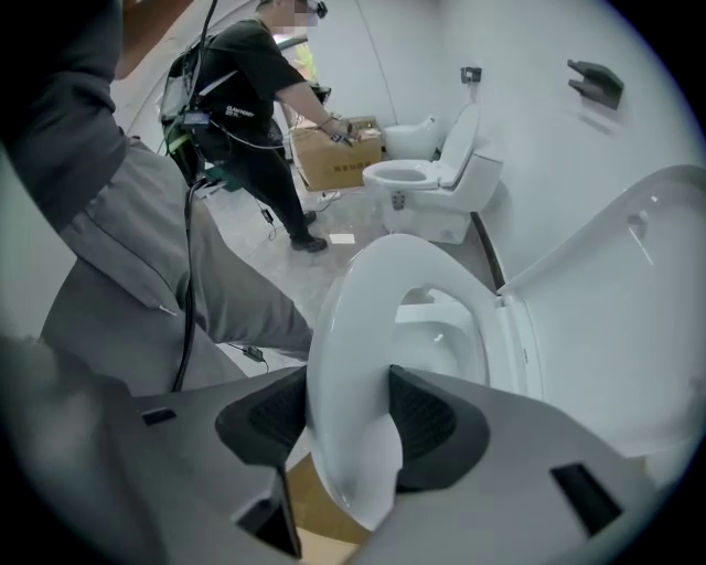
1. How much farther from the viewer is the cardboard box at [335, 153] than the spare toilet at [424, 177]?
530 mm.
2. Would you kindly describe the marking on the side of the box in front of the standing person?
There is a line of dark printed characters on its side.
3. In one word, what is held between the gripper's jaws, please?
Seat
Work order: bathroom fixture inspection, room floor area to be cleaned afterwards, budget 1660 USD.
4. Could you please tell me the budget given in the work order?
The budget given in the work order is 1660 USD.
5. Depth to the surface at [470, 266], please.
951 mm.
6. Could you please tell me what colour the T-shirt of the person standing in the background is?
The T-shirt is black.
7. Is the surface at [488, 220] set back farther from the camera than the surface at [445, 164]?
Yes.
